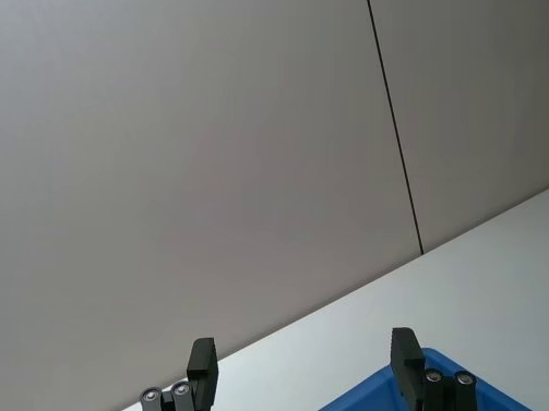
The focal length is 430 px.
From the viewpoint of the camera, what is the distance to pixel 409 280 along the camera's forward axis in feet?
2.06

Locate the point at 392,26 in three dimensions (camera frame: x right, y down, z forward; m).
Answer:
(0.168, -0.255, 0.606)

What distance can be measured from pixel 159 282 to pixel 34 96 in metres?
0.25

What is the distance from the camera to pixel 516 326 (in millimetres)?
473

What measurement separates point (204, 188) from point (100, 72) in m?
0.17

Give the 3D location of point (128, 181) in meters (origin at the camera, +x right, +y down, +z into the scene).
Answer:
(-0.169, -0.028, 0.500)

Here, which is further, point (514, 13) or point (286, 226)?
point (514, 13)

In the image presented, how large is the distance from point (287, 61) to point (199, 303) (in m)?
0.33

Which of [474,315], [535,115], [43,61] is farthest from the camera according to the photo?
[535,115]

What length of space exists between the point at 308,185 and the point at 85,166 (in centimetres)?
28.3

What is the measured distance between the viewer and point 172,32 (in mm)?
493

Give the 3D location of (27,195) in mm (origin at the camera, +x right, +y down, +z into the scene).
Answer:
(-265, -11, 462)

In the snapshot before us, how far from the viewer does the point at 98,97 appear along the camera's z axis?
1.554 ft

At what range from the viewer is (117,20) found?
0.47 meters

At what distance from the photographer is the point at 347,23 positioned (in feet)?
1.90

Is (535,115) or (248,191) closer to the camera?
(248,191)

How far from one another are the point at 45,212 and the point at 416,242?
1.744 feet

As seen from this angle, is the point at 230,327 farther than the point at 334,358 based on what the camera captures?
Yes

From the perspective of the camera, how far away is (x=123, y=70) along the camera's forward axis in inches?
18.86

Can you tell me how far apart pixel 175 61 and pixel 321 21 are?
0.666 ft

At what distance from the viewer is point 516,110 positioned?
73.1 centimetres

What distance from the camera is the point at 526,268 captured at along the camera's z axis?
569mm

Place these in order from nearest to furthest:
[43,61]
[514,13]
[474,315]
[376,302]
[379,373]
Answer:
[379,373] < [43,61] < [474,315] < [376,302] < [514,13]
